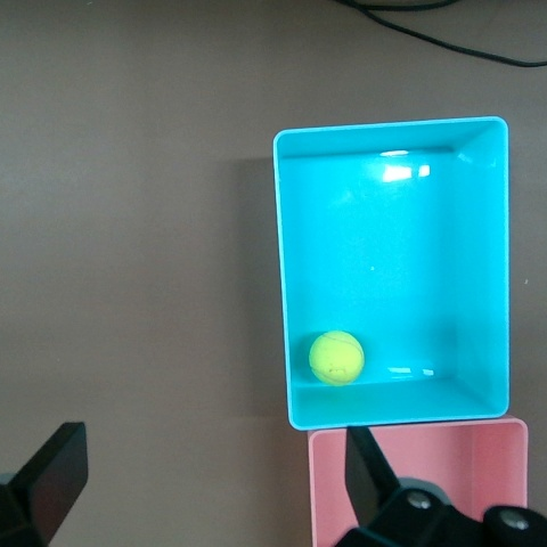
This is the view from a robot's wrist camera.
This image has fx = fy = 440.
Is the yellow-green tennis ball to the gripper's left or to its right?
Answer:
right
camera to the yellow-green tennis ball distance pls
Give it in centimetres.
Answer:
51.4
